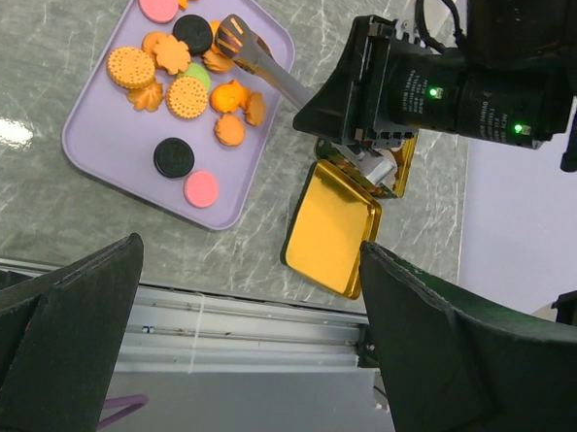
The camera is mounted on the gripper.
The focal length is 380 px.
Q1. Are my finger tips less than 60 cm off from the pink cookie seen at <159, 5>?
A1. yes

Q2. The gripper tips — how far from the purple tray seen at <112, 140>? Round it.
A2. 31 cm away.

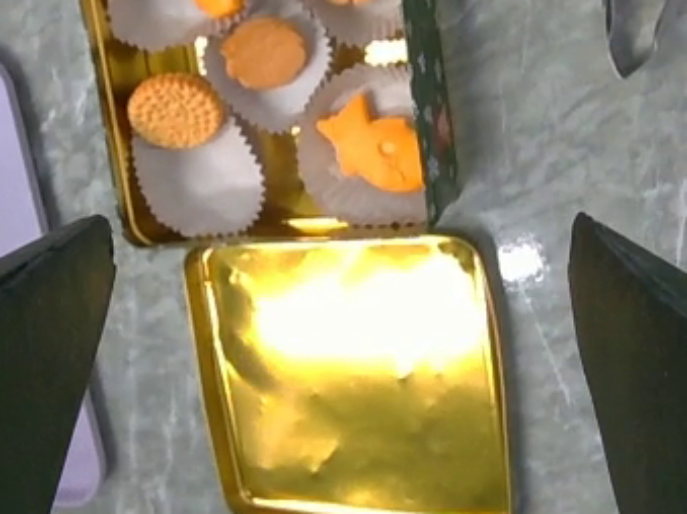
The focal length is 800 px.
Q3. Are my finger tips less than 20 cm off from the shiny gold rectangular metal tray seen at <351, 361>?
A3. no

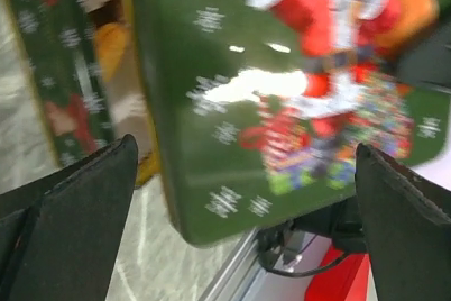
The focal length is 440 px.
Q4. Are my finger tips less than 6.3 cm off from the lid seen at <265, 56>?
A4. yes

